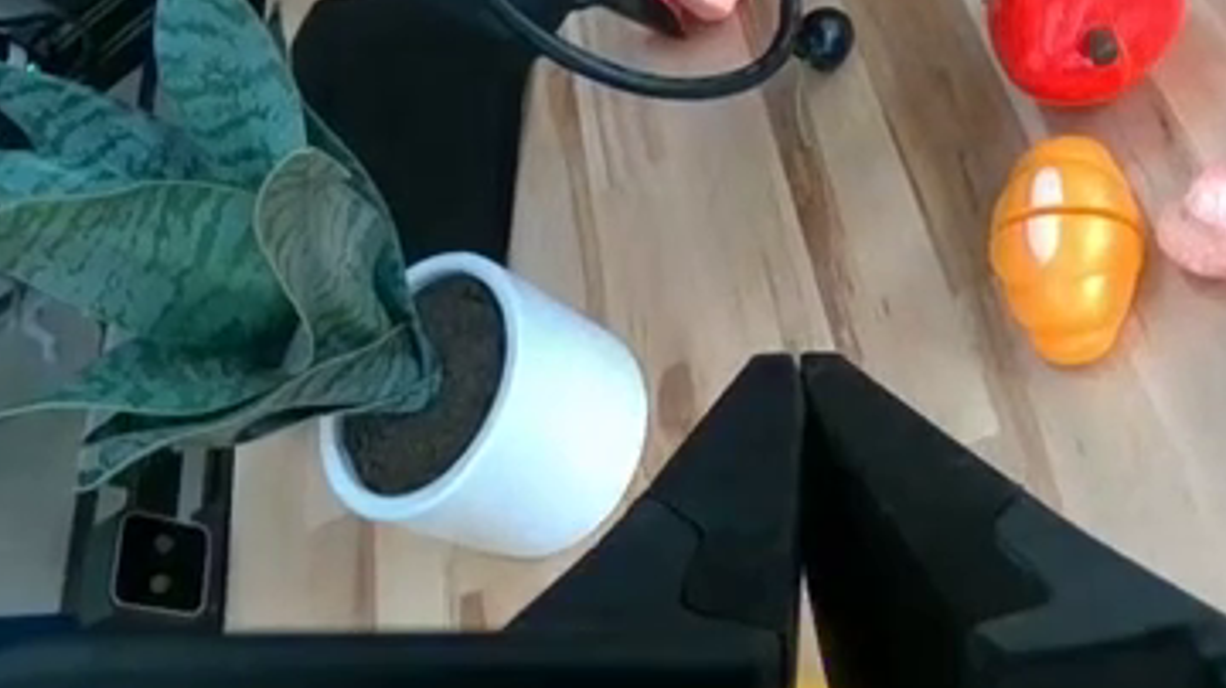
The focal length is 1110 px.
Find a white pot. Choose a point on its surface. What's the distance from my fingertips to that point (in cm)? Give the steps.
Where the fingertips would meet: pixel (810, 398), depth ≈ 10.9 cm
White pot: pixel (526, 495), depth ≈ 37.7 cm
Ahead = object depth − fingertip depth = 37.7 − 10.9 = 26.8 cm
Right of the fingertips ≈ -7.1 cm
Down from the fingertips ≈ 7.9 cm
Distance = √(ahead² + right² + down²) = √(26.8² + (-7.1)² + 7.9²) = 28.8 cm
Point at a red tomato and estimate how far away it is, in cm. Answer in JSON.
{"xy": [1084, 5], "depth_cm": 34.0}
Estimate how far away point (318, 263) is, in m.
0.281
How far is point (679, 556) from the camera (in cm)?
6.6
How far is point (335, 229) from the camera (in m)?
0.289
